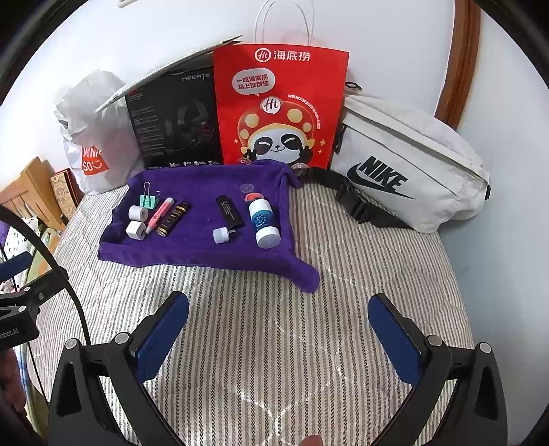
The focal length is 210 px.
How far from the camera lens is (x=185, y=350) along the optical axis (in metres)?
0.223

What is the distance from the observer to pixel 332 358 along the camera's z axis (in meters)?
0.227

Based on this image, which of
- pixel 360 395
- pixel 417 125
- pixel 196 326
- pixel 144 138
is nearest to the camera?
pixel 360 395

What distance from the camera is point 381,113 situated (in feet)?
0.972

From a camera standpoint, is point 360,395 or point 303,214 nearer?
point 360,395

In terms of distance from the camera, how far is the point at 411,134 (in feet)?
0.898

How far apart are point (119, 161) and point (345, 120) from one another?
1.646 ft

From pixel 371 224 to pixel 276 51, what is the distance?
35.4 cm

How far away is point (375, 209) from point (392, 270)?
0.110m

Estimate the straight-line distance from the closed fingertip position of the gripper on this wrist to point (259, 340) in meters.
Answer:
0.151

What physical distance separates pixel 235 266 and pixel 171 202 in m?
0.196

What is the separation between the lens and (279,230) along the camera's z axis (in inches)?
13.36

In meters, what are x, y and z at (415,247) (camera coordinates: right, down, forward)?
(0.256, 0.028, 0.339)

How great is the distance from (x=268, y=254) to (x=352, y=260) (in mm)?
138

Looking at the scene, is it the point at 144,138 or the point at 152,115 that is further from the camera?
the point at 144,138

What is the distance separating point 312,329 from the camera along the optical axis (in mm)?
251

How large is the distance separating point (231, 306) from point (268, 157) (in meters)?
0.292

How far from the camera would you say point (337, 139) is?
388 millimetres

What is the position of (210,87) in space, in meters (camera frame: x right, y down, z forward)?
(-0.126, -0.269, 0.306)

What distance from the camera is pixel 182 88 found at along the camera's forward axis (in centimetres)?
29.8

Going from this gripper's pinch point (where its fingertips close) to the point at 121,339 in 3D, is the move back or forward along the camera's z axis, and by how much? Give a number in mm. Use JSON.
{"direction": "back", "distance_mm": 70}

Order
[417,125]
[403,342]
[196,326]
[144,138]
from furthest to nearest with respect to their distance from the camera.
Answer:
[144,138]
[417,125]
[196,326]
[403,342]

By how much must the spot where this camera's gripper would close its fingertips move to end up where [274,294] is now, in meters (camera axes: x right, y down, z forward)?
(-0.007, 0.047, 0.152)

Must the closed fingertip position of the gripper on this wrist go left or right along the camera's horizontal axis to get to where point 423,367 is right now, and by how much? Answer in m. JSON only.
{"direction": "right", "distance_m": 0.051}

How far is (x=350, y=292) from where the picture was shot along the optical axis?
285 millimetres

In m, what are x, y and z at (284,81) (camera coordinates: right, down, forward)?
(0.009, -0.262, 0.295)
